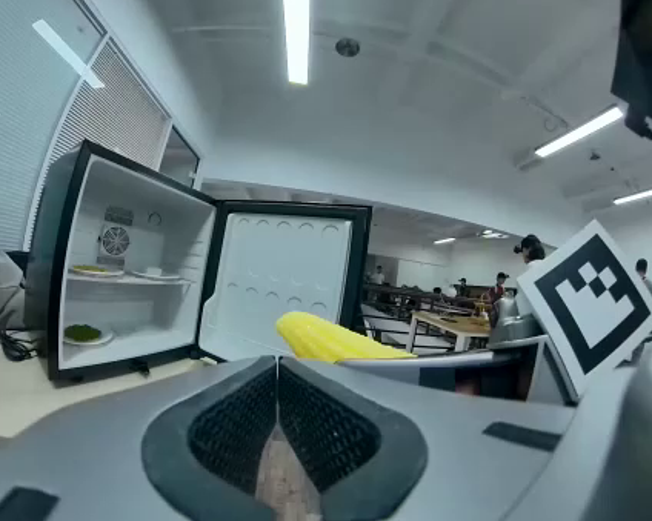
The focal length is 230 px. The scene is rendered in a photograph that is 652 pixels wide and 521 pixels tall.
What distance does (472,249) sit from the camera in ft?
15.285

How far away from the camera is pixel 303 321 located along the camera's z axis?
0.198m

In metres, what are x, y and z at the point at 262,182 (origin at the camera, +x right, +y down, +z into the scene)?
(-0.813, -1.033, 2.840)

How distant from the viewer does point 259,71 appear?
2407 mm

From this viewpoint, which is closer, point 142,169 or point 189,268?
point 142,169

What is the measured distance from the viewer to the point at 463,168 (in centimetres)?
312.1

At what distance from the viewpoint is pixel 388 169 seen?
2996mm

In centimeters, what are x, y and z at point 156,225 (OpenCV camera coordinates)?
(-53.8, -10.8, 60.7)

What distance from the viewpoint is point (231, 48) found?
6.499ft

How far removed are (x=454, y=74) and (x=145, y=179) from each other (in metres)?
3.486

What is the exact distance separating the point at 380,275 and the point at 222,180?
3317 millimetres

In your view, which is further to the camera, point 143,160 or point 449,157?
point 449,157

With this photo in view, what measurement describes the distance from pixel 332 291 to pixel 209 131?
3.209m

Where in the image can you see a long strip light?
(296, 19)

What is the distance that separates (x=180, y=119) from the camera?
1.929 metres

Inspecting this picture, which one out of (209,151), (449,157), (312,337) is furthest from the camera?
(449,157)

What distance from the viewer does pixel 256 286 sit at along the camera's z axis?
0.564 m

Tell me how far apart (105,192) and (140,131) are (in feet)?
5.484
